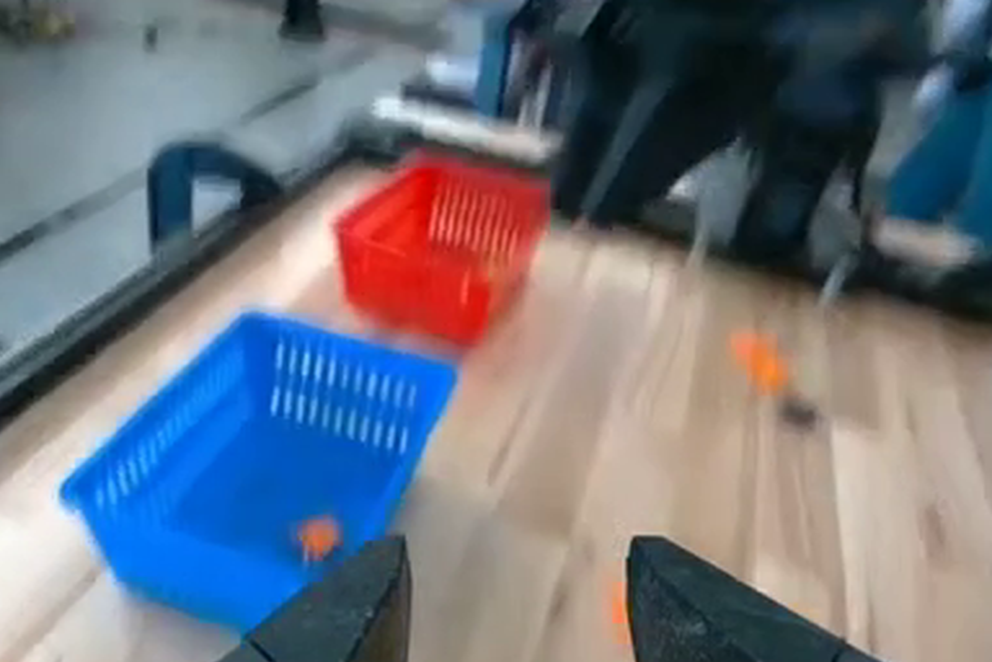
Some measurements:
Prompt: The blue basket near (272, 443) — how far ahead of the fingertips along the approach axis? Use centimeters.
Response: Approximately 29.6 cm.

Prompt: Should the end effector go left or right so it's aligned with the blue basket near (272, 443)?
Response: Left!

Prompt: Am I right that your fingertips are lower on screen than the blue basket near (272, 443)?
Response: Yes.

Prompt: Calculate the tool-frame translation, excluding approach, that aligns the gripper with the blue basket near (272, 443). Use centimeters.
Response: Left by 10.1 cm and down by 9.3 cm.

